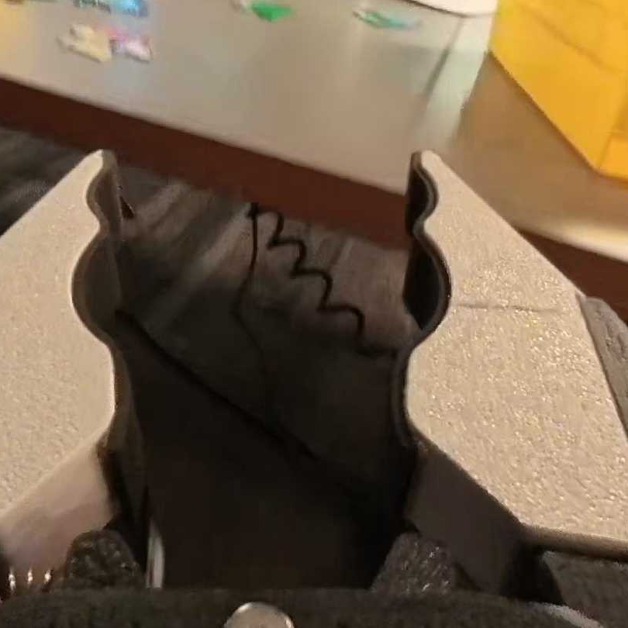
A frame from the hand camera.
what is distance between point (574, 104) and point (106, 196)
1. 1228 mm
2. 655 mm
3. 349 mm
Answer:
3. 349 mm
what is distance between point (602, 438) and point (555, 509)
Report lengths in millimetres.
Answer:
12 mm
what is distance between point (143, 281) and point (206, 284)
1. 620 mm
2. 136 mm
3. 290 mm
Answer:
2. 136 mm
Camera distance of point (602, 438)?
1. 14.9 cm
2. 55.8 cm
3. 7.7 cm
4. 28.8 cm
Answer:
3. 7.7 cm
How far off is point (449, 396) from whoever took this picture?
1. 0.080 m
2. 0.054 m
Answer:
1. 0.080 m
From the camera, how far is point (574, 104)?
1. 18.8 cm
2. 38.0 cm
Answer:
2. 38.0 cm
